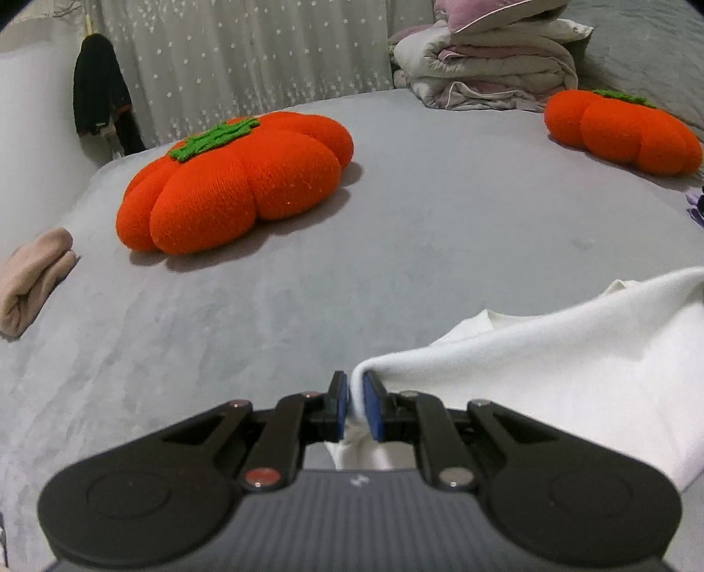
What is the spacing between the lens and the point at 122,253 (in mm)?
417

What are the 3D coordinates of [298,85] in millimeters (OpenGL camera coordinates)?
(-420, 1486, -1851)

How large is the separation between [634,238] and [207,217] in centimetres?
50.4

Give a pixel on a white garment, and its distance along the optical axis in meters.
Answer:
(550, 373), 0.180 meters

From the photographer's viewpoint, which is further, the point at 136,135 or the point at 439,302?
the point at 136,135

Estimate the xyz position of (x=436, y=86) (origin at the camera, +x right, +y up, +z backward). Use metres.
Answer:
(0.220, 0.624, -0.777)

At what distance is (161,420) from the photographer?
0.205 meters

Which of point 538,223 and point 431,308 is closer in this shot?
point 431,308

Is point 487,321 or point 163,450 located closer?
point 163,450

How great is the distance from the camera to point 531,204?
0.360 meters

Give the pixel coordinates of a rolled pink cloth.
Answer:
[35,277]

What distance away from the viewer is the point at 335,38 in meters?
1.667

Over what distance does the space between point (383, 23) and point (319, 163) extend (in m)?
2.136

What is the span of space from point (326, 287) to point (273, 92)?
2.163 m

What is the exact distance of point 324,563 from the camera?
0.038 metres

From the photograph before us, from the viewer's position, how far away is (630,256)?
0.269 m

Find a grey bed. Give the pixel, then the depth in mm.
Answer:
[396,210], 378 mm

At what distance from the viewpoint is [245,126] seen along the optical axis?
0.416m

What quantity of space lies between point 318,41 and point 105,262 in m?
2.111

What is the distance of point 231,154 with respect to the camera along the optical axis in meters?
0.357
